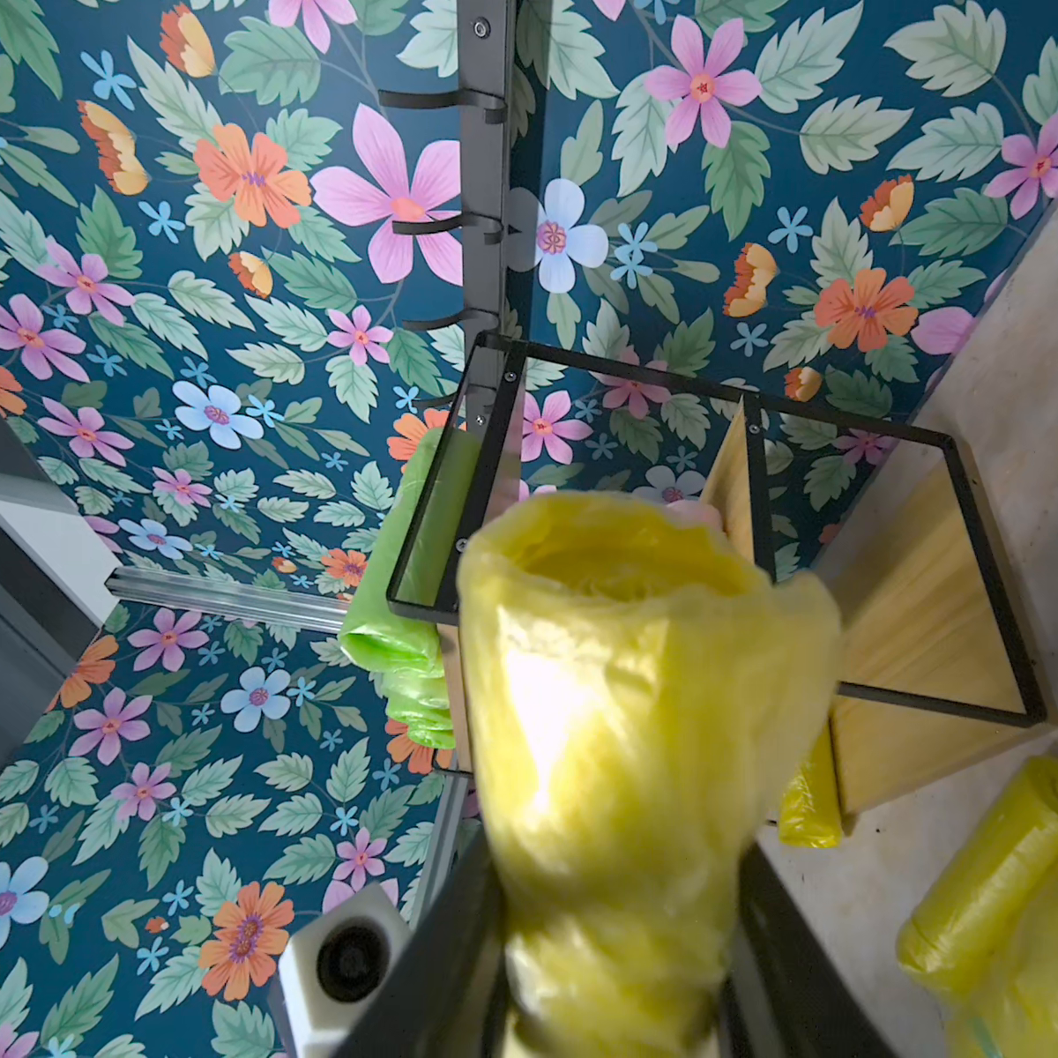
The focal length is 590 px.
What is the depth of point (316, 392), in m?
0.613
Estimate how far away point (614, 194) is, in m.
0.464
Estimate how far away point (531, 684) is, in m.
0.072
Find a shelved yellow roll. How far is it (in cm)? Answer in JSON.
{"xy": [648, 666], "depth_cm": 6.7}
